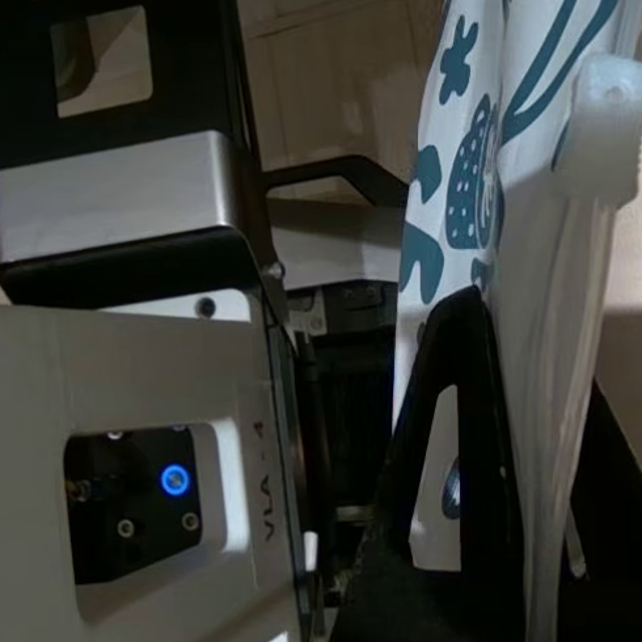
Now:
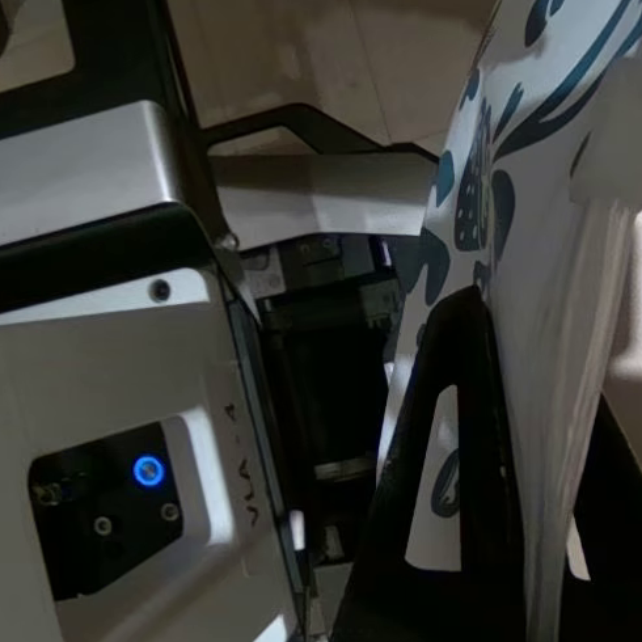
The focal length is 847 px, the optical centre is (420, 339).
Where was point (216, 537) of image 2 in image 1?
[232, 545]
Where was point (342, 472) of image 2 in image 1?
[361, 516]
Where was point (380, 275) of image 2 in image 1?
hidden
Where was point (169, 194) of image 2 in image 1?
[224, 219]
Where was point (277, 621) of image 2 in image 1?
[281, 637]
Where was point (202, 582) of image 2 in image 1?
[216, 577]
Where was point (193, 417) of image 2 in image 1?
[223, 428]
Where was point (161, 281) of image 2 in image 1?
[208, 299]
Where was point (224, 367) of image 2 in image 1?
[258, 386]
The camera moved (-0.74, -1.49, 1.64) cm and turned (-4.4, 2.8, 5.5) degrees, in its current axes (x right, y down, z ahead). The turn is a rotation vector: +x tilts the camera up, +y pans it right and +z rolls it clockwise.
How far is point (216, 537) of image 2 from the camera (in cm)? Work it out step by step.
Match in image 1: (232, 545)
Lens distortion: small
Corrected for the turn = (232, 545) rotated by (4.4, -2.8, -5.5) degrees = (209, 498)
Disparity in y = 498 - 537 = -39 px
Pixels from centre = 498 - 339 = 159 px
Depth = (focal length * move down - pixels from centre * move ahead) / disparity = (847 * (-1.49) - 159 * 1.64) / (-39) = (-1262.03 - 260.76) / (-39) = -1522.79 / (-39) = 39.0 cm
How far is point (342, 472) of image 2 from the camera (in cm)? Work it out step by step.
Match in image 1: (361, 516)
Lens distortion: small
Corrected for the turn = (361, 516) rotated by (4.4, -2.8, -5.5) degrees = (334, 456)
Disparity in y = 456 - 472 = -16 px
Pixels from centre = 456 - 339 = 117 px
Depth = (focal length * move down - pixels from centre * move ahead) / disparity = (847 * (-1.49) - 117 * 1.64) / (-16) = (-1262.03 - 191.88) / (-16) = -1453.91 / (-16) = 90.9 cm
